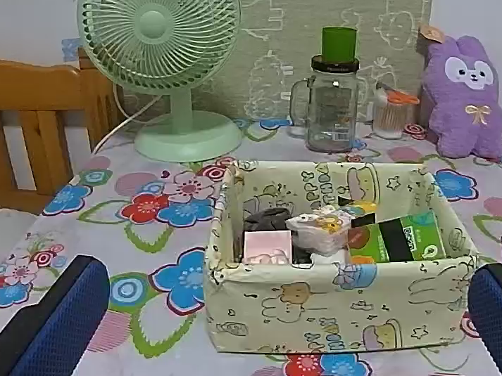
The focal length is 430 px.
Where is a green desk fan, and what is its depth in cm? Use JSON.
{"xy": [158, 1], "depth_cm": 49.9}
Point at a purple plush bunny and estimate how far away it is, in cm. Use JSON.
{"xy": [459, 78], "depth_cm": 66.8}
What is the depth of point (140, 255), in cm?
42.2
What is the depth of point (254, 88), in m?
0.78
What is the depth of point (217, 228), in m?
0.32
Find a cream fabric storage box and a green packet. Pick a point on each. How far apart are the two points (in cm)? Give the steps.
Cream fabric storage box: pixel (264, 306), depth ≈ 28.2 cm
Green packet: pixel (412, 236), depth ≈ 31.6 cm
Gap in the image plane ≈ 11.9 cm
Depth gap = 31.6 − 28.2 = 3.4 cm
Distance = √(gap in the image plane² + depth gap²) = √(11.9² + 3.4²) = 12.4 cm
